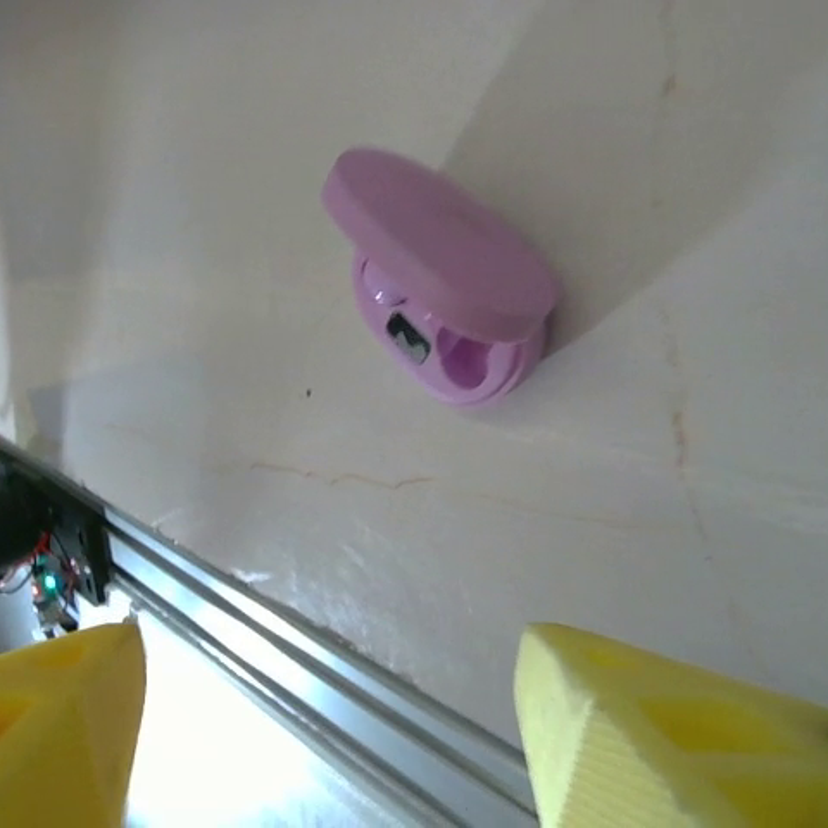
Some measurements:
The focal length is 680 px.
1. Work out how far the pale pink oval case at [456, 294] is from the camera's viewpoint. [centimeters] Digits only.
13.2
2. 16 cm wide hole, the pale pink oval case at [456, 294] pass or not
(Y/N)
Y
